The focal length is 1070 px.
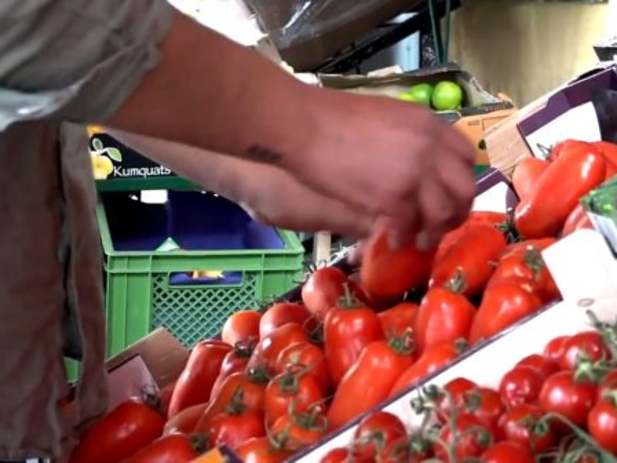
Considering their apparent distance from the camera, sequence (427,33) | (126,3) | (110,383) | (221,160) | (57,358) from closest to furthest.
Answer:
(126,3)
(57,358)
(221,160)
(110,383)
(427,33)

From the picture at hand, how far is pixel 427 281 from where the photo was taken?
1313 mm

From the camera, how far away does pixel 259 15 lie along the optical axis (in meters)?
3.96

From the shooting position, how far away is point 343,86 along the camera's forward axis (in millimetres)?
3397

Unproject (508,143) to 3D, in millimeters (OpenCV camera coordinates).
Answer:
(297, -129, 1574)

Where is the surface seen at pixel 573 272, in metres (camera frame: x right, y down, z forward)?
(0.25, 0.04, 1.01)

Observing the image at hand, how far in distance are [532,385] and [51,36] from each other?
0.53 metres

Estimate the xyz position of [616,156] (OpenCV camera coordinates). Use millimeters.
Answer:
(383, -93, 1319)

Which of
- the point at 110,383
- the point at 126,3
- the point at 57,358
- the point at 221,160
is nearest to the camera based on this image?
the point at 126,3

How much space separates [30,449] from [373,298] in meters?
0.50

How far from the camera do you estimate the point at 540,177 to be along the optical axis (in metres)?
1.34

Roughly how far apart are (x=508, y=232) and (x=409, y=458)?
0.48 meters

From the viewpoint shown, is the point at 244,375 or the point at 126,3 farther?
the point at 244,375

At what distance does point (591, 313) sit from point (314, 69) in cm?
335

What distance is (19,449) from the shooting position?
94 centimetres

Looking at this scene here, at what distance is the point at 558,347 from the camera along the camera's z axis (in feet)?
3.25

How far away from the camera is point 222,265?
237 centimetres

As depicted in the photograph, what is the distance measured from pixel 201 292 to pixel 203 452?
1242mm

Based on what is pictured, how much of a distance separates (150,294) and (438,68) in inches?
64.9

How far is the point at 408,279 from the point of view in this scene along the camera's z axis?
4.24 feet

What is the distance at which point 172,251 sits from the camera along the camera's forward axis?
7.74 feet

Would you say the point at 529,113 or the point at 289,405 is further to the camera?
the point at 529,113
